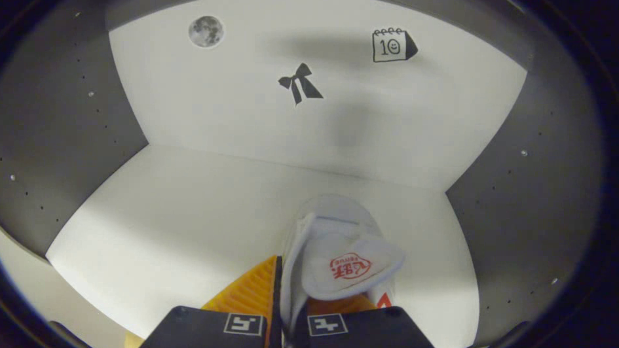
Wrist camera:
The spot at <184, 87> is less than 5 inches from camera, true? no
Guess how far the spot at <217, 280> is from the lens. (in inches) 5.6 inches
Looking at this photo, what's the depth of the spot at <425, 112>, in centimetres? 18.2 centimetres
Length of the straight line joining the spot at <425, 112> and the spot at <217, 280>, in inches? 10.4 inches
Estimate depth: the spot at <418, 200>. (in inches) 10.1 inches
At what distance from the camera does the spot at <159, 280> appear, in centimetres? 12.4 centimetres
